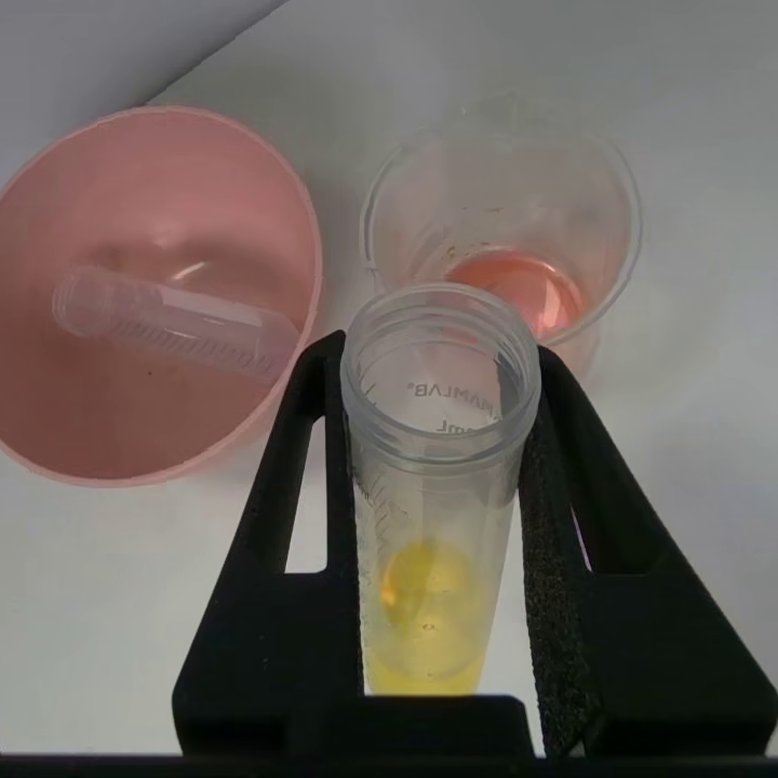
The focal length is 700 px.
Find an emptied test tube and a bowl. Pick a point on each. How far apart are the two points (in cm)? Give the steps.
Emptied test tube: at (429, 450), depth ~ 10.5 cm
Bowl: at (160, 198), depth ~ 31.0 cm
Offset across the image ~ 13.7 cm
Depth offset = 31.0 - 10.5 = 20.5 cm
Distance = sqrt(offset across the image**2 + depth offset**2) = sqrt(13.7**2 + 20.5**2) = 24.7 cm
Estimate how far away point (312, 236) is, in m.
0.249
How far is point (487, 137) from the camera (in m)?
0.235
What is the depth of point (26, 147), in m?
0.354
